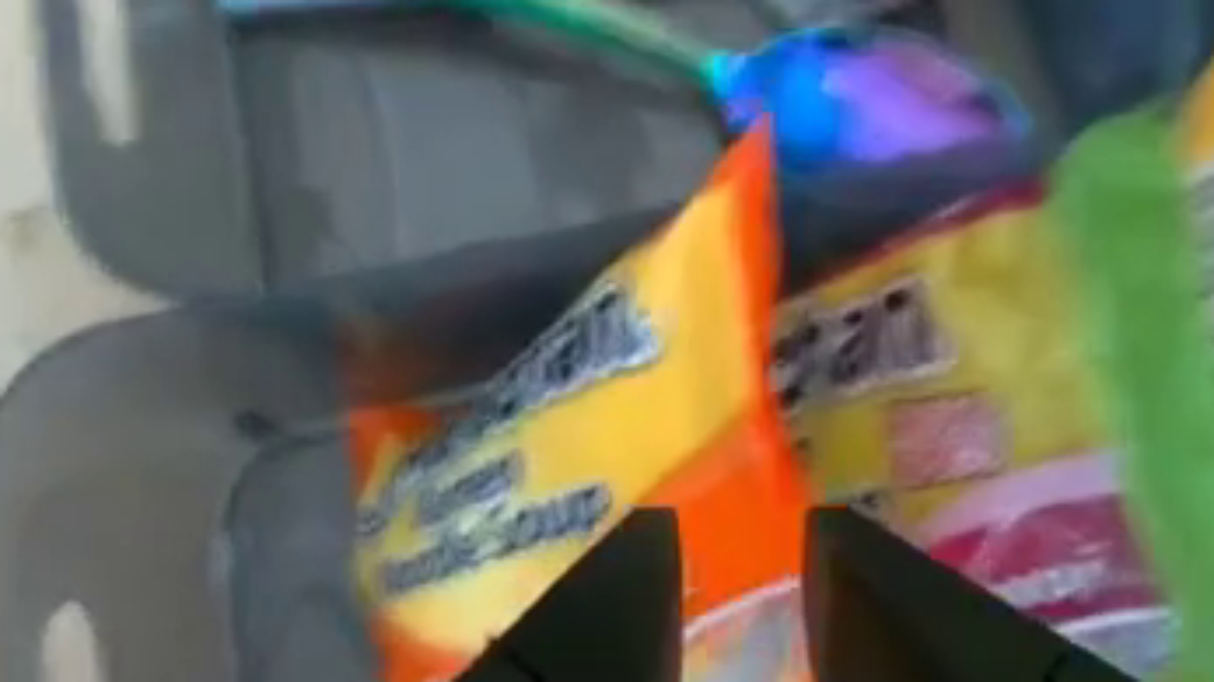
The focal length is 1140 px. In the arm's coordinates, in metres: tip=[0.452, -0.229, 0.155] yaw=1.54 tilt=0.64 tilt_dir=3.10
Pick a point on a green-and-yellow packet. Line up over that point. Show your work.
Green-and-yellow packet: pixel (1184, 386)
Where the gripper would land: (710, 579)
Error right in the image ≈ 0.054 m
Error up in the image ≈ 0.022 m
Image right, in the arm's axes = (cos(yaw), sin(yaw)) = (cos(1.54), sin(1.54)) = (0.031, 1.000)
Image up, in the arm's axes = (-sin(yaw), cos(yaw)) = (-1.000, 0.031)
Move = error right · image right + error up · image up = 0.054 · (0.031, 1.000) + 0.022 · (-1.000, 0.031) = (-0.020, 0.055) m
Goal = tip + move = (0.452, -0.229) + (-0.020, 0.055) = (0.432, -0.174) m
Length of the move = √((-0.020)² + 0.055²) = 0.059 m
Lined up already (within 0.02 m)? 0.059 ≥ 0.02, so no
